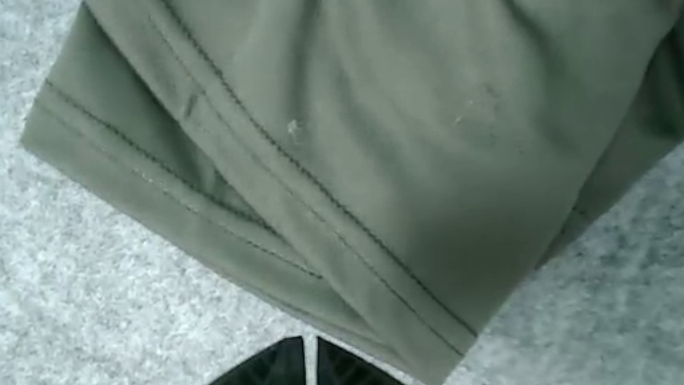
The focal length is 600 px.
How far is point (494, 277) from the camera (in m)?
0.162
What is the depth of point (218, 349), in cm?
18.4
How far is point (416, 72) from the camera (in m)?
0.157
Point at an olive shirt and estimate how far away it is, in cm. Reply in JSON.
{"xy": [382, 104], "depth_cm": 16.1}
